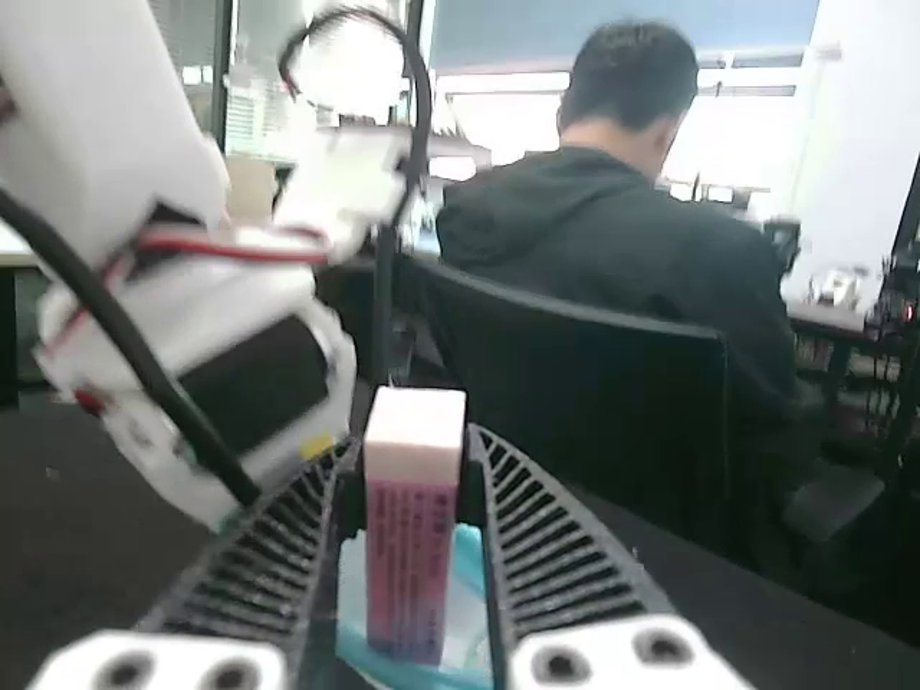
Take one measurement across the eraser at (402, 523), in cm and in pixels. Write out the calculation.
Actual size ≈ 1.6 cm
Edges: (366, 521), (454, 527)
Apparent size = √((454 - 366)² + (527 - 521)²) = 88 px
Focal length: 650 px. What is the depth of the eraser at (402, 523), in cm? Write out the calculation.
Depth = focal length · actual size / apparent size = 650 · 1.6 / 88 = 11.8 cm
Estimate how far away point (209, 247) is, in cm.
12.2
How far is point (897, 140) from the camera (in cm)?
205.1
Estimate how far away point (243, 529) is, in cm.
9.4
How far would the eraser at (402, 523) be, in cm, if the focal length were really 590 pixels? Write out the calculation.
Depth = focal length · actual size / apparent size = 590 · 1.6 / 88 = 10.7 cm
